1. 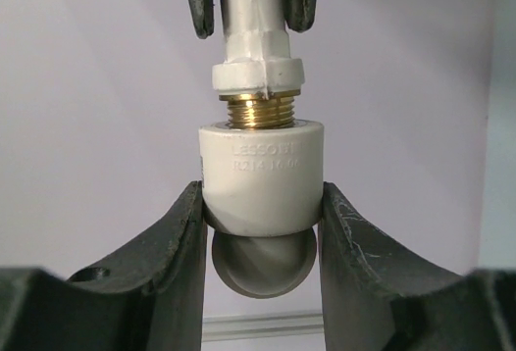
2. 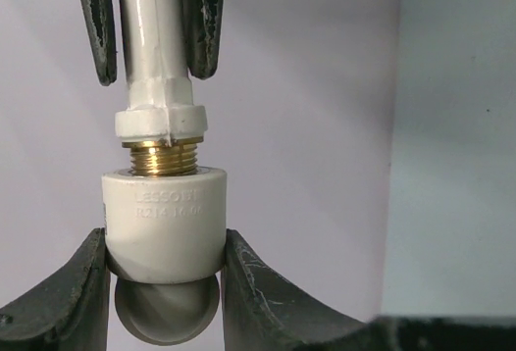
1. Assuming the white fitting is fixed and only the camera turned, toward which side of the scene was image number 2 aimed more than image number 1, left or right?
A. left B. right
B
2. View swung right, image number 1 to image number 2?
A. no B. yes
B
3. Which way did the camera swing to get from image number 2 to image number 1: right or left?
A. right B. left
B
